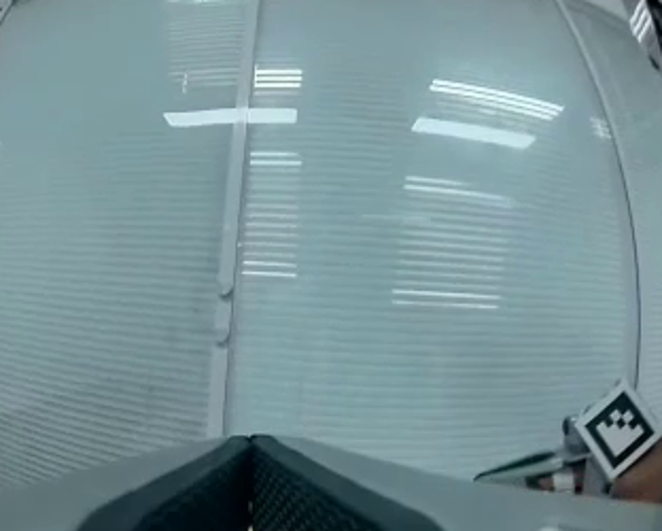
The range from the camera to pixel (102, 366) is 57.5 centimetres.
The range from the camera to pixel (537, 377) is 70.6 centimetres.
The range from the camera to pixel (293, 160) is 71.6 centimetres.
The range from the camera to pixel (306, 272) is 67.5 centimetres.
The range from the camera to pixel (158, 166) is 67.0 centimetres.
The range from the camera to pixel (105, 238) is 62.4 centimetres.
